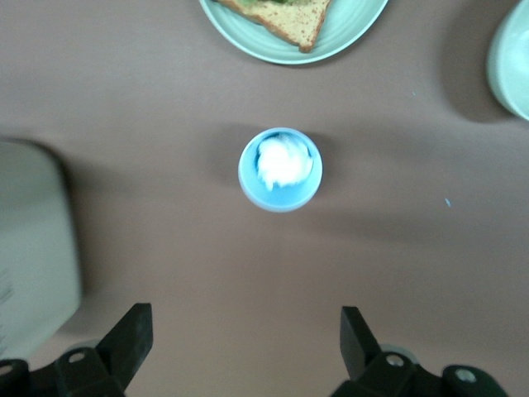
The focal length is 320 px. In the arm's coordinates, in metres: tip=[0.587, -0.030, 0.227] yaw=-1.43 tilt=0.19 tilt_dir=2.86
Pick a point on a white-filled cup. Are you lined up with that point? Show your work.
White-filled cup: at (279, 169)
Spot straight below the gripper: (273, 202)
Gap right in the picture ≈ 0.010 m
Gap up in the picture ≈ 0.048 m
Picture right, in the arm's axes = (cos(yaw), sin(yaw)) = (cos(-1.43), sin(-1.43)) = (0.140, -0.990)
Picture up, in the arm's axes = (-sin(yaw), cos(yaw)) = (0.990, 0.140)
Move = gap right × picture right + gap up × picture up = 0.010 × (0.140, -0.990) + 0.048 × (0.990, 0.140) = (0.049, -0.003) m
Goal = tip + move = (0.587, -0.030) + (0.049, -0.003) = (0.636, -0.033) m
Length of the move = √(0.049² + (-0.003)²) = 0.049 m
Lined up (within 0.02 m)? 0.049 ≥ 0.02, so no
